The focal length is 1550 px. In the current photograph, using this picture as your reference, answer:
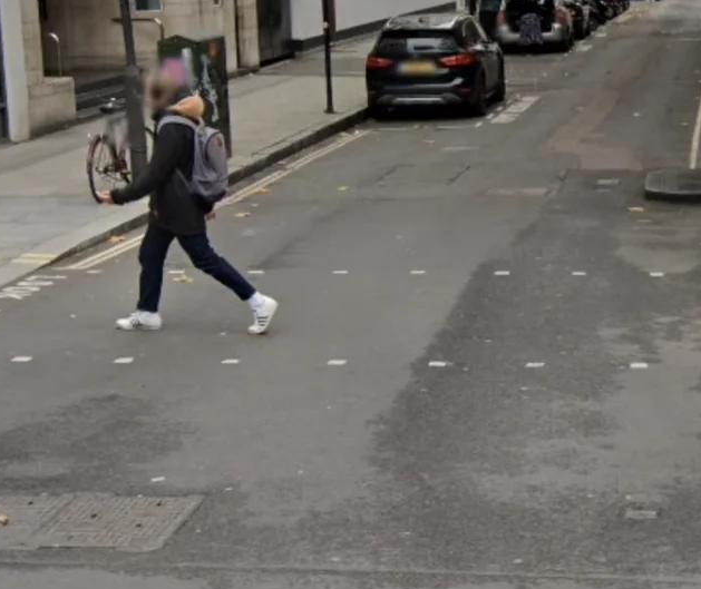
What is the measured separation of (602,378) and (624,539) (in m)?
2.77

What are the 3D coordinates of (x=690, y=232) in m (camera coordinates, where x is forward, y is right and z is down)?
(14.25, 3.13, -0.57)

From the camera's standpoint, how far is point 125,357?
399 inches

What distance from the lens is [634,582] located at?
614 centimetres

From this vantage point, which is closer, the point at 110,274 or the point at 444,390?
the point at 444,390

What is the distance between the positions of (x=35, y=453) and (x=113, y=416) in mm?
727

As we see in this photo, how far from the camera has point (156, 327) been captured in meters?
10.8

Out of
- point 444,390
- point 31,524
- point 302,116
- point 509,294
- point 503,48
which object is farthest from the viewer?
point 503,48

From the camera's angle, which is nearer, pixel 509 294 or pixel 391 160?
pixel 509 294

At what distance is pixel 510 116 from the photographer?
25.0 metres

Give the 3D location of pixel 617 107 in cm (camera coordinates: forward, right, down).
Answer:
(2575, 445, -311)

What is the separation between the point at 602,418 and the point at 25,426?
319 cm

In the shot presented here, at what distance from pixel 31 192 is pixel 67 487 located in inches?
406

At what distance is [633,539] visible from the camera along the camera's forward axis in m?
6.63

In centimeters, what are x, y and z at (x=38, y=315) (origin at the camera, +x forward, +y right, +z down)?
(1160, -232, 16)

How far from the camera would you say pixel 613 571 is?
6.27 metres

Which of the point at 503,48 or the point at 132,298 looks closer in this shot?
the point at 132,298

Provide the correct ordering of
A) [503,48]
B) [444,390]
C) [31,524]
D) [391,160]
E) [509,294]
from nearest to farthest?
[31,524] → [444,390] → [509,294] → [391,160] → [503,48]

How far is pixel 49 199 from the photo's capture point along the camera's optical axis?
1683 cm

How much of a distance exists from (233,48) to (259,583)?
2747 cm

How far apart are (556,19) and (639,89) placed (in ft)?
36.5

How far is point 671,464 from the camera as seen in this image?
7627 mm

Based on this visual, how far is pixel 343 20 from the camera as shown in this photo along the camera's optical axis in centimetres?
4398
